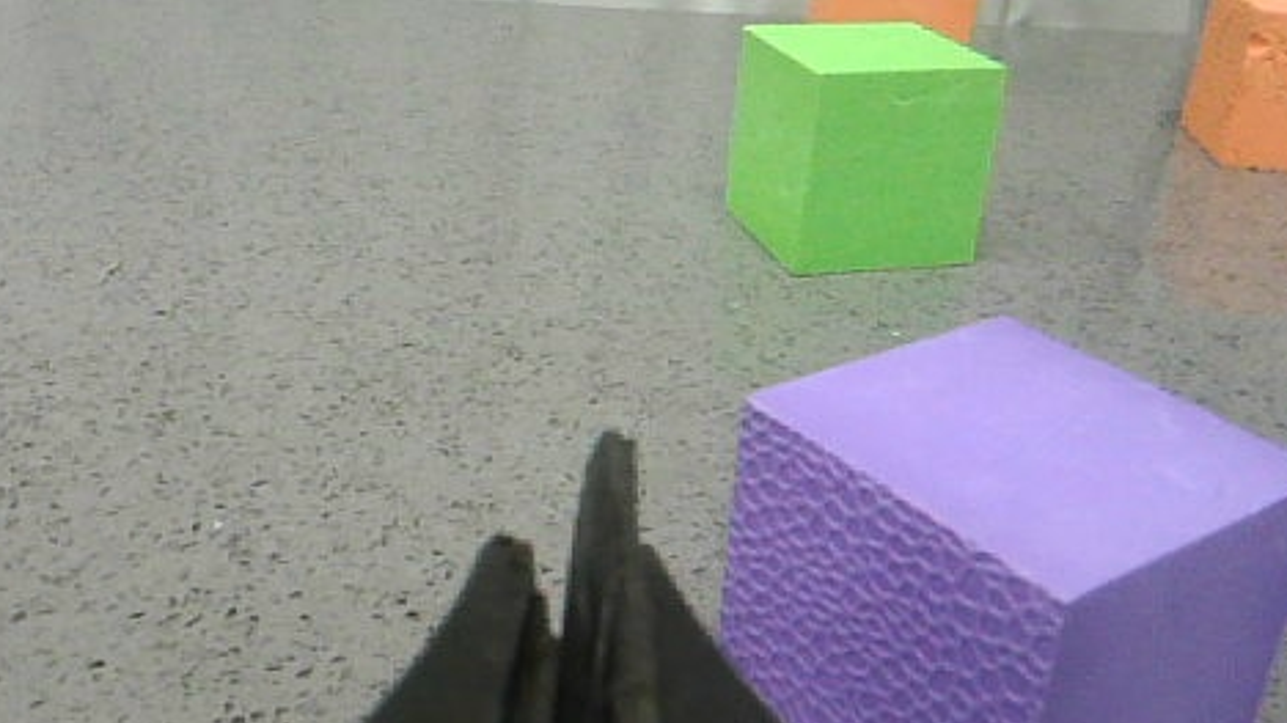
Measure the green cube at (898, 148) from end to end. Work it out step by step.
Actual size ≈ 8.1 cm
Opposite edges: (732, 148), (994, 148)
Size in the image = 994 − 732 = 262 px
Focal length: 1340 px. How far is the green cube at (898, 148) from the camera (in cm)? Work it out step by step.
Distance = focal length × actual size ÷ size in the image = 1340 × 8.1 ÷ 262 = 41.4 cm
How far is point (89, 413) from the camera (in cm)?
30.7
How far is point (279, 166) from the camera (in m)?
0.47
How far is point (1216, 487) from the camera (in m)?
0.19
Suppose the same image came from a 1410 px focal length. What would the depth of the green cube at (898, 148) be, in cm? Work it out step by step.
Distance = focal length × actual size ÷ size in the image = 1410 × 8.1 ÷ 262 = 43.6 cm
